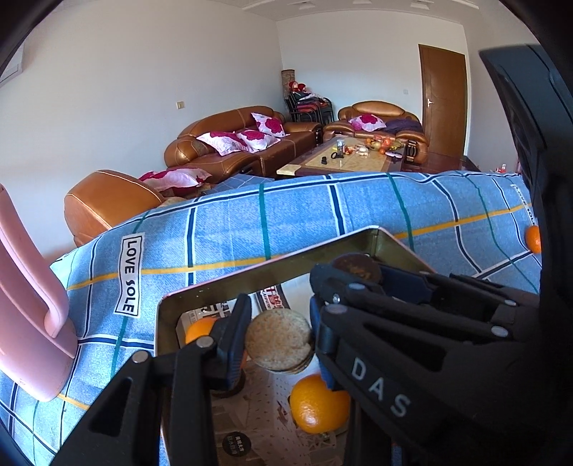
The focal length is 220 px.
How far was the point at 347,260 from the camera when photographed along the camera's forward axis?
0.131m

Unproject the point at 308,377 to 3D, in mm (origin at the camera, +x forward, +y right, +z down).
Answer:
(111, 17, 77)

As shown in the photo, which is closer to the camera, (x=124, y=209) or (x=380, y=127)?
(x=124, y=209)

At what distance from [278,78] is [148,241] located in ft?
13.907

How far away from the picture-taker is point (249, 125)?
246.4 centimetres

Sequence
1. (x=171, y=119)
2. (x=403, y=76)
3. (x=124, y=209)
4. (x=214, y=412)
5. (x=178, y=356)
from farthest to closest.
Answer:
(x=403, y=76) > (x=171, y=119) > (x=124, y=209) > (x=214, y=412) > (x=178, y=356)

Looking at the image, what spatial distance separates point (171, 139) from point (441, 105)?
13.652 ft

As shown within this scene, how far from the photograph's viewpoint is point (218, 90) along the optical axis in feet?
7.453

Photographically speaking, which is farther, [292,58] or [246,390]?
[292,58]

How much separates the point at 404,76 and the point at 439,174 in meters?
3.967

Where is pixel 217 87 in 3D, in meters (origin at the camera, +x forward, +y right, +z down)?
(2.236, -0.818, -2.056)

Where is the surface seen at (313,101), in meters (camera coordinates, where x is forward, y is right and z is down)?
(3.004, 0.550, -2.357)

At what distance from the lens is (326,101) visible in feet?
10.294

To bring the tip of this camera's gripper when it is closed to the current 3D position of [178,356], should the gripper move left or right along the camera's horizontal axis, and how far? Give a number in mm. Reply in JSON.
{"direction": "left", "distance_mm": 36}

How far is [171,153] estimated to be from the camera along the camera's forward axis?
190.1cm

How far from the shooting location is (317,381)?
10.4 cm

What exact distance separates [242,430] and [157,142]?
8.072 ft

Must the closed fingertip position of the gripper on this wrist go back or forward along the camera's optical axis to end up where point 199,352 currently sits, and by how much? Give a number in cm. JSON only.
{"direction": "back", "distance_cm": 6.3}

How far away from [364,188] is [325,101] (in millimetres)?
3854

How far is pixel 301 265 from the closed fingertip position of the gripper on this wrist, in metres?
0.058

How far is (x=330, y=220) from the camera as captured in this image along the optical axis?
0.218m

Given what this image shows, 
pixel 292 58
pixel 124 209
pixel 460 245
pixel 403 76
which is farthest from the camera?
pixel 292 58

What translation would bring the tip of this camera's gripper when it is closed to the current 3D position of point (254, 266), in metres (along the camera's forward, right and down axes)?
(0.033, -0.019, -0.019)

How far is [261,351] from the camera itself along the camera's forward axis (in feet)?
0.299

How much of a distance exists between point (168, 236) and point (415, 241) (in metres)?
0.268

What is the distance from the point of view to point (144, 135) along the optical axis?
5.560ft

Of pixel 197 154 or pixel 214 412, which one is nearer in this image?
pixel 214 412
